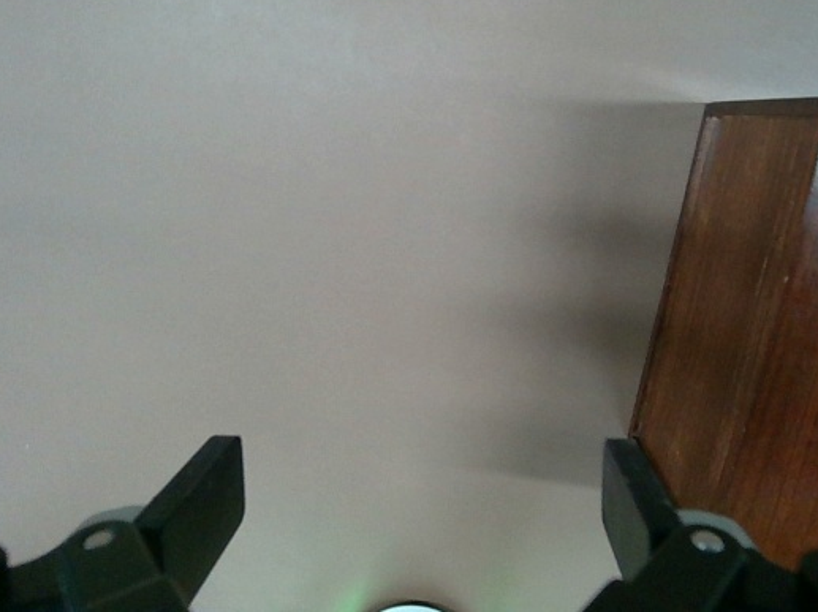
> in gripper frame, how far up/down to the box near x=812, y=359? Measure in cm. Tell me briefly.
Go 3.5 cm down.
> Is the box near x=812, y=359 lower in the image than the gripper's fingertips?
No.
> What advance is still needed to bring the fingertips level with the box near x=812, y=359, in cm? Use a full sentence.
To be level with the box near x=812, y=359, the gripper must still advance 22.6 cm.
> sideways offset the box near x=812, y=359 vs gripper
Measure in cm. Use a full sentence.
Relative to the jaws, the side-to-side position of the box near x=812, y=359 is 23.6 cm right.
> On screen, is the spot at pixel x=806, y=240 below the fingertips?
No.
